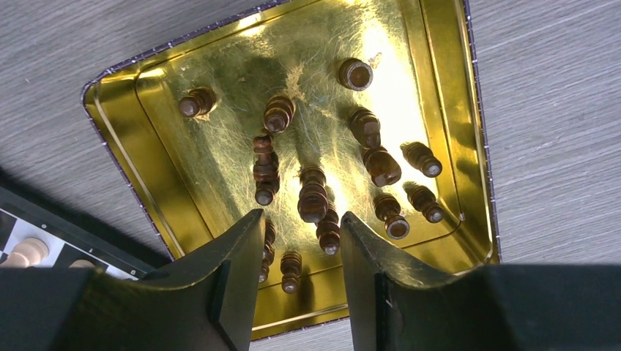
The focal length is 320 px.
Comparing the surface at [586, 197] with the surface at [211, 335], the nearer to the camera is the surface at [211, 335].
The direct distance between the surface at [586, 197] and the surface at [211, 335] works out to 262 mm.
The camera sees the surface at [182, 38] at a depth of 130 mm.
